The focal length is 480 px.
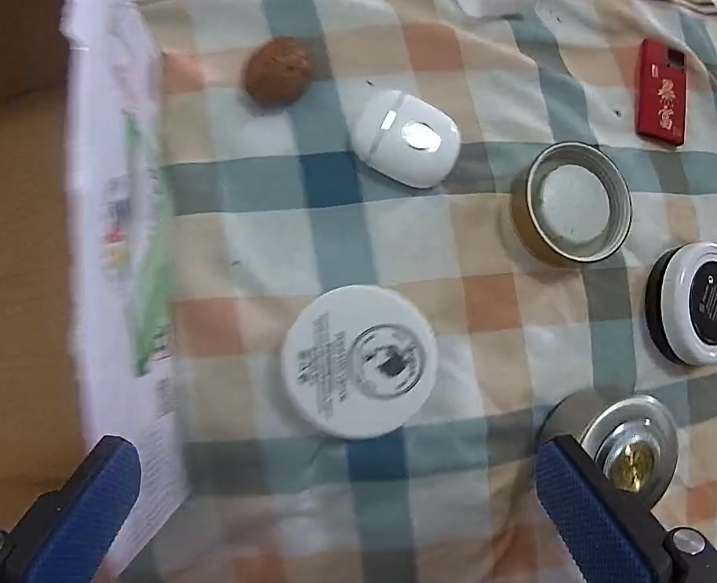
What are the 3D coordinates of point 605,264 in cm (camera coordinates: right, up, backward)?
(14.2, 1.6, -25.1)

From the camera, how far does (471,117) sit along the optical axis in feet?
0.824

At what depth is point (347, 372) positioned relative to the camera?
0.207 meters

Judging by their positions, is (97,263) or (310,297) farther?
(310,297)

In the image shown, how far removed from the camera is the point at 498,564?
23.5 centimetres

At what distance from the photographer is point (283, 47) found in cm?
23.0

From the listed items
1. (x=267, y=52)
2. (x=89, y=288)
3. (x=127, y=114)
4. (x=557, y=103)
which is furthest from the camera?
(x=557, y=103)

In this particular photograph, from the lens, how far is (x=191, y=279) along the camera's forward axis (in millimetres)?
237

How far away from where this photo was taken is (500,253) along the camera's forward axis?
0.249 m

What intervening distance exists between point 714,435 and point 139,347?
34.1 cm

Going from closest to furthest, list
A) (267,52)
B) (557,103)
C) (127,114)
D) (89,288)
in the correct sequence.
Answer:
1. (89,288)
2. (127,114)
3. (267,52)
4. (557,103)

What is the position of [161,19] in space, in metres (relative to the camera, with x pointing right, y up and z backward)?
(-0.117, 0.167, -0.242)

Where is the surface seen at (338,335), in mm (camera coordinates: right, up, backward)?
(-9, -19, -207)

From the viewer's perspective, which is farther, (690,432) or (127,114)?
(690,432)

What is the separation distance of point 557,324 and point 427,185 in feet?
0.337

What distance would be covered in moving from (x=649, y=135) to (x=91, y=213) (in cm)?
30.8

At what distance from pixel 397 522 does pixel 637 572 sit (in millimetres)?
188

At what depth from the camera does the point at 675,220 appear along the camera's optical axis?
0.838 feet

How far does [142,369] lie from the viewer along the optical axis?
177mm

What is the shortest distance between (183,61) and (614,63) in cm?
27.0

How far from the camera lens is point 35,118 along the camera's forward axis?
0.766ft

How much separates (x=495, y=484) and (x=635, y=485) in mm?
77

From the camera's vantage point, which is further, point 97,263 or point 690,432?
point 690,432
